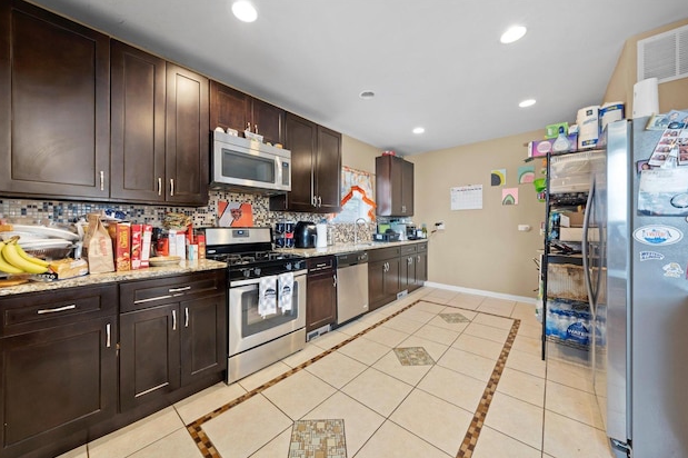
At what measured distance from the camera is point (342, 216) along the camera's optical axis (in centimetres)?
402

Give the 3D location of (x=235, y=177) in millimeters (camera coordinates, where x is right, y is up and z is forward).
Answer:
(-966, 453, 2236)

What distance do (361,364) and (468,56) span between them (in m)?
2.76

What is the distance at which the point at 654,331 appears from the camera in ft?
4.07

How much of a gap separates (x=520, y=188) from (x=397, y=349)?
320 cm

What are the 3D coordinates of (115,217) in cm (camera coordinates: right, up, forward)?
(-170, 8, 185)

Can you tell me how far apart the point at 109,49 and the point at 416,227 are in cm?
464

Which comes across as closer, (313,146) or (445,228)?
(313,146)

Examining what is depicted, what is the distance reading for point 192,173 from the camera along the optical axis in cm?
205

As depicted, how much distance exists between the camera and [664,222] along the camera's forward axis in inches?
48.8

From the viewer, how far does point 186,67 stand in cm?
216

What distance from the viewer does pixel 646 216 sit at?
127 cm

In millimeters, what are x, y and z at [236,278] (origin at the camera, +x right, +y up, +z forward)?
(-823, -380, 1913)

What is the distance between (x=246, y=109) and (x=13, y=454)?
2.60 m

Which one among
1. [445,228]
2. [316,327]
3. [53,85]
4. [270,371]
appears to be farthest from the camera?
[445,228]

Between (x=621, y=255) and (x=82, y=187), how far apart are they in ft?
10.1

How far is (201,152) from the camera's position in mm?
2092

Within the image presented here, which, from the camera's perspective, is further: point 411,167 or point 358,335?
point 411,167

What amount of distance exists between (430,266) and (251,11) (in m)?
4.50

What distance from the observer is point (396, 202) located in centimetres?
452

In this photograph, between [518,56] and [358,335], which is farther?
[358,335]

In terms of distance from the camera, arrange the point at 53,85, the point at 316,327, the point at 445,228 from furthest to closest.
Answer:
the point at 445,228
the point at 316,327
the point at 53,85

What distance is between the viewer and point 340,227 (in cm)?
398
